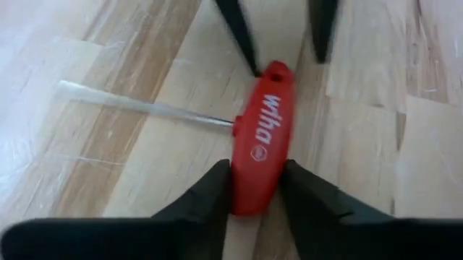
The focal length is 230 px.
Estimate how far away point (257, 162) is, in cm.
9.4
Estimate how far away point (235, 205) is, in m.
0.093
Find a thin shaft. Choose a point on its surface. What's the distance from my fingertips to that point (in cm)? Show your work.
Where the fingertips would meet: at (256, 170), depth ≈ 10.9 cm
Thin shaft: at (81, 93), depth ≈ 12.0 cm
Ahead = object depth − fingertip depth = 12.0 − 10.9 = 1.1 cm
Right of the fingertips ≈ -8.9 cm
Down from the fingertips ≈ -3.8 cm
Total distance = √(ahead² + right² + down²) = √(1.1² + (-8.9)² + (-3.8)²) = 9.7 cm
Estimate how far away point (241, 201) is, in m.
0.092
